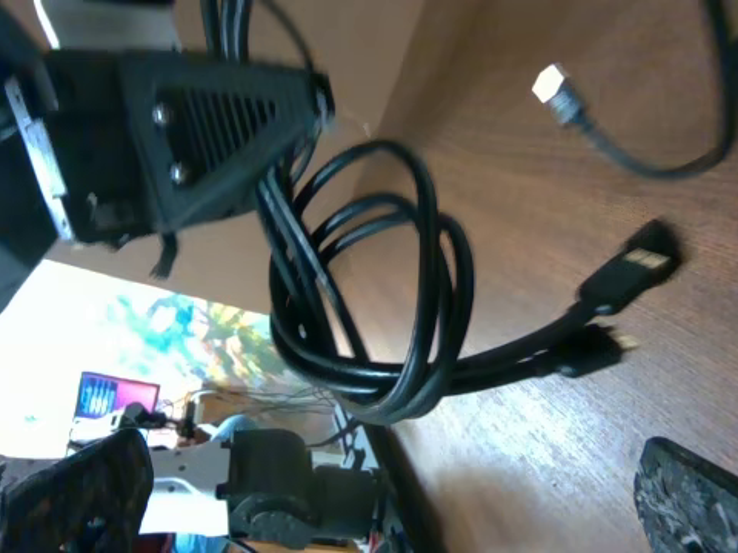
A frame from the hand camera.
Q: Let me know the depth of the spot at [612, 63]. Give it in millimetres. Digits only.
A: 377
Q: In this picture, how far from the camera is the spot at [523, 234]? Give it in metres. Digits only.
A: 0.43
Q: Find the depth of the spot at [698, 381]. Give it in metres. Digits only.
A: 0.25
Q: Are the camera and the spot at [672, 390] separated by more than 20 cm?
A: Yep.
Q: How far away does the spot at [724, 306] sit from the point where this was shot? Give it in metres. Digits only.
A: 0.25
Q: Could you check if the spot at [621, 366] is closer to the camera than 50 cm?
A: Yep.
